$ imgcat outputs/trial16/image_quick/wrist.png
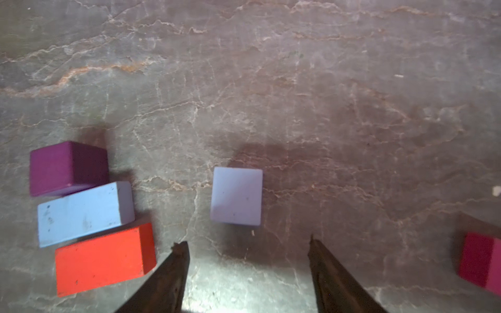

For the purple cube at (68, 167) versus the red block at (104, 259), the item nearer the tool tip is the red block.
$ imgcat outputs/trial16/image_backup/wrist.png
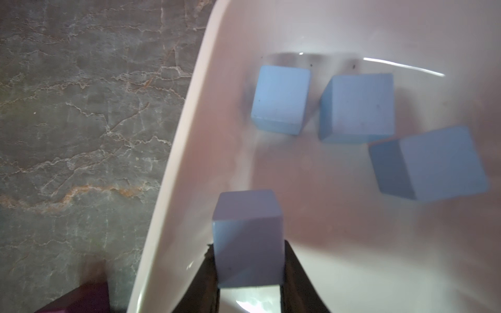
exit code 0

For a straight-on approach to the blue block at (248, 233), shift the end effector 0 centimetres left and 3 centimetres up.
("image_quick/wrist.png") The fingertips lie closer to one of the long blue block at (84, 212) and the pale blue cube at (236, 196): the pale blue cube.
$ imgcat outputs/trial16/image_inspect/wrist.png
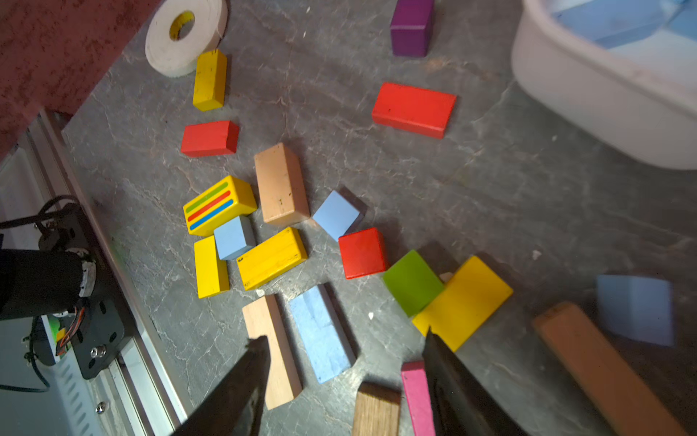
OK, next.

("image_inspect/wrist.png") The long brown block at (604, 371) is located 15 centimetres from the end effector's fingertips.
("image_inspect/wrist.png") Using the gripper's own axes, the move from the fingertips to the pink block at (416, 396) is 5 centimetres right, 8 centimetres down and 3 centimetres forward.
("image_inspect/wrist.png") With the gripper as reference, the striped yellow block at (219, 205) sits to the left.
